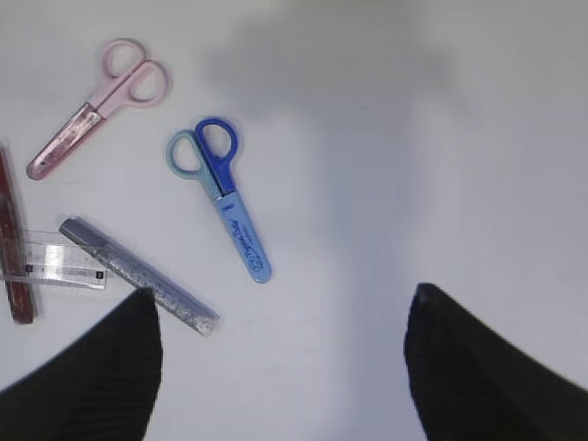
Find the real distance, not the image one, between the point at [265, 350] and the point at [392, 428]. Round it. -> 11 cm.
From the viewpoint of this shot, is the point at [265, 350] under 20 cm away? -> No.
Depth reading at the point at [313, 329]? Round it. -> 36 cm.
The point at [356, 377] — depth? Round it. -> 36 cm.
Need depth of the point at [357, 103] from the camera. Round it. -> 35 cm.
Using depth, how far is the point at [549, 320] from the point at [356, 377]? Round it. -> 14 cm.
Give me the depth of the point at [10, 291]. Round it. -> 36 cm.
